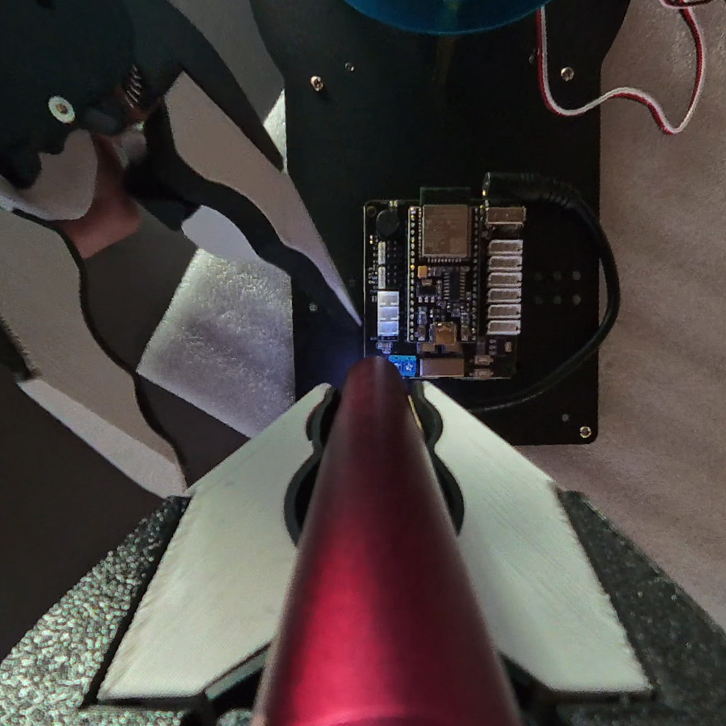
Q1. i need the depth for the surface at [577, 527]
A rough figure will do.
A1. 8 cm

Q2. Any idea how far the surface at [301, 93] is from the surface at [286, 159]? A rough figure will do.
A2. 3 cm

Q3. Depth estimate for the surface at [301, 93], please. A rough figure will do.
A3. 24 cm

Q4. nearer the camera? the surface at [50, 253] or the surface at [212, 407]
A4. the surface at [50, 253]

Q5. Does the surface at [617, 691] appear deeper in the image than the surface at [238, 41]?
A5. nope

Q6. Looking at this photo, what's the depth of the surface at [286, 159]? A rough figure will do.
A6. 24 cm

